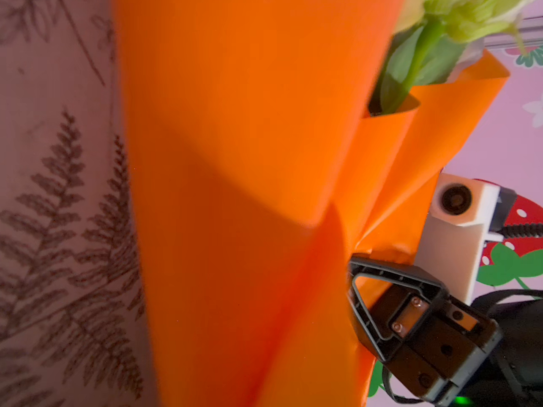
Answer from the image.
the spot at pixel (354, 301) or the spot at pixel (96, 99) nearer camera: the spot at pixel (96, 99)
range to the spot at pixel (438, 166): 168 millimeters
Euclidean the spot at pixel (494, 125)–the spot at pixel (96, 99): 735 millimeters
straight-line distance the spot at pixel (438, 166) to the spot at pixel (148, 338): 162 millimeters
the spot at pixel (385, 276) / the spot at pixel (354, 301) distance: 26 millimeters
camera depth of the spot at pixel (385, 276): 203 millimeters
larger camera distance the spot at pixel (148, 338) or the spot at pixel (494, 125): the spot at pixel (494, 125)
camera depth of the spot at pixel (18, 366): 54 millimeters
